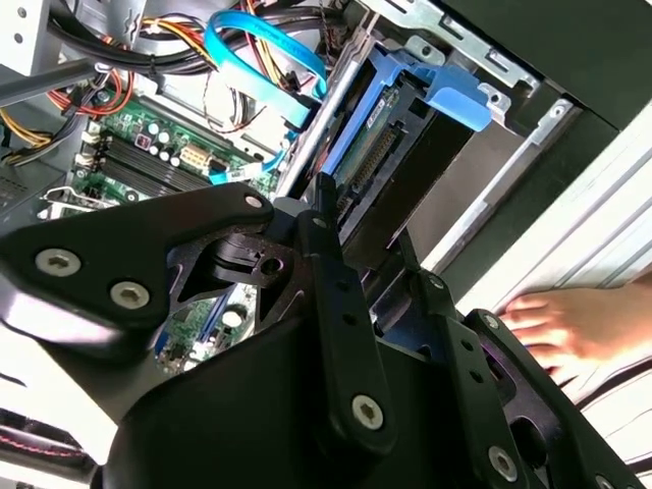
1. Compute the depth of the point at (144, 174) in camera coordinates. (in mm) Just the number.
331
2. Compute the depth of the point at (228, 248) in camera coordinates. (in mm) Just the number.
106
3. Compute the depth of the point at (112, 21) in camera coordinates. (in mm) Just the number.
242
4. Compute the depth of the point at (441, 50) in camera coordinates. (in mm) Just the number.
161
